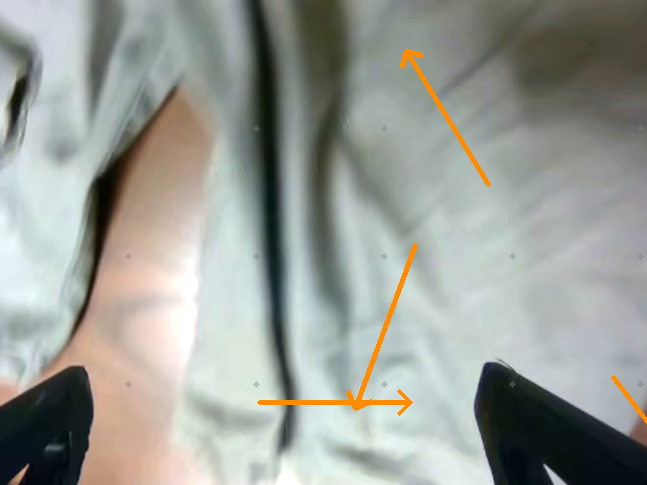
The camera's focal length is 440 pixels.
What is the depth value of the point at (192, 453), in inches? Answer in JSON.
{"estimate_in": 9.9}
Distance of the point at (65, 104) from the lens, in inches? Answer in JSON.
{"estimate_in": 8.2}
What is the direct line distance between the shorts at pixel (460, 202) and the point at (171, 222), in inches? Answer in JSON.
{"estimate_in": 5.5}
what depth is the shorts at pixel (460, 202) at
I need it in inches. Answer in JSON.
{"estimate_in": 7.8}
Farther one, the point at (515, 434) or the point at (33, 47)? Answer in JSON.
{"estimate": "point at (33, 47)"}
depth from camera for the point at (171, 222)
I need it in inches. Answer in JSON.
{"estimate_in": 8.6}
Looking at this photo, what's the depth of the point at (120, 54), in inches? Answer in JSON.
{"estimate_in": 7.9}
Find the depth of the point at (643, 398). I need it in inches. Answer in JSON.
{"estimate_in": 8.2}
